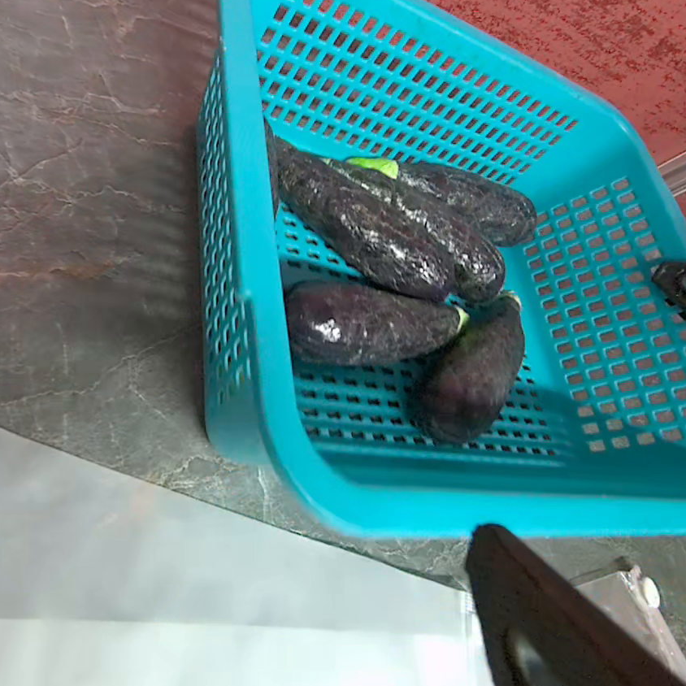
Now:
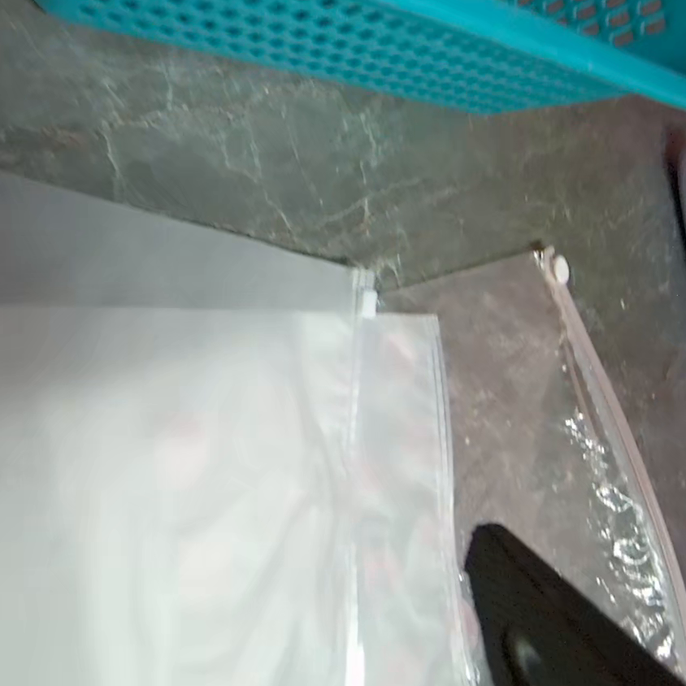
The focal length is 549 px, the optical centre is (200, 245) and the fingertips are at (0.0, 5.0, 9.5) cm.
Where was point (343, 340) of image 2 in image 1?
[456, 665]
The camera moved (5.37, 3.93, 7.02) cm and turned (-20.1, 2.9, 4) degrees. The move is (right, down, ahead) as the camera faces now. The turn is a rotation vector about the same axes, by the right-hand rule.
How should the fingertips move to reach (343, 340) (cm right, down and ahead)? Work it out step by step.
In image 1: (456, 665)
Lens distortion: small, but non-square pixels can throw off triangulation
Depth by eye ~ 25.4 cm
Right of the camera ~ 6.6 cm
Down from the camera ~ 4.1 cm
From the fingertips = (right, down, depth) - fingertips = (6.6, 4.1, 25.4) - (0.0, 5.0, 9.5) = (6.6, -0.9, 15.9) cm
Between the fingers? no
